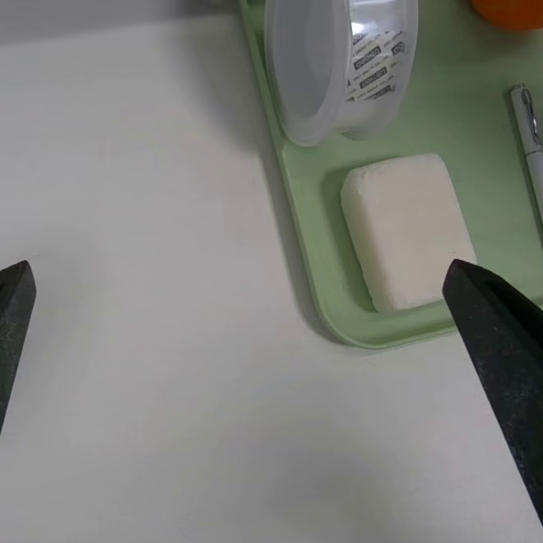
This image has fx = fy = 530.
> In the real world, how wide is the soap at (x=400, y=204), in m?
0.063 meters
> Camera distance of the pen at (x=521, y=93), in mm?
342 millimeters
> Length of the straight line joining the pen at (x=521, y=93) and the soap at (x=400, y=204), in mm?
133 millimeters
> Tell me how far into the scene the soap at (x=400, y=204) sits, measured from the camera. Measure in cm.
29.8 centimeters
